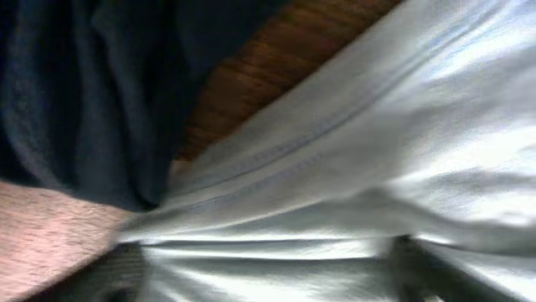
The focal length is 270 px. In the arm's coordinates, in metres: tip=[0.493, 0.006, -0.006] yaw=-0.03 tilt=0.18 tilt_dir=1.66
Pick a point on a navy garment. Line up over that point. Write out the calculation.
Navy garment: at (109, 62)
Where the gripper would land: (265, 242)
Error right in the picture ≈ -0.032 m
Error up in the picture ≈ 0.061 m
Picture right, in the arm's axes = (cos(yaw), sin(yaw)) = (cos(-0.03), sin(-0.03)) = (1.000, -0.030)
Picture up, in the arm's axes = (-sin(yaw), cos(yaw)) = (0.030, 1.000)
Move = error right · picture right + error up · picture up = -0.032 · (1.000, -0.030) + 0.061 · (0.030, 1.000) = (-0.030, 0.062) m
Target = tip + move = (0.493, 0.006) + (-0.030, 0.062) = (0.463, 0.068) m
Length of the move = √((-0.030)² + 0.062²) = 0.069 m
Lined up before the move (within 0.02 m)? 0.069 ≥ 0.02, so no
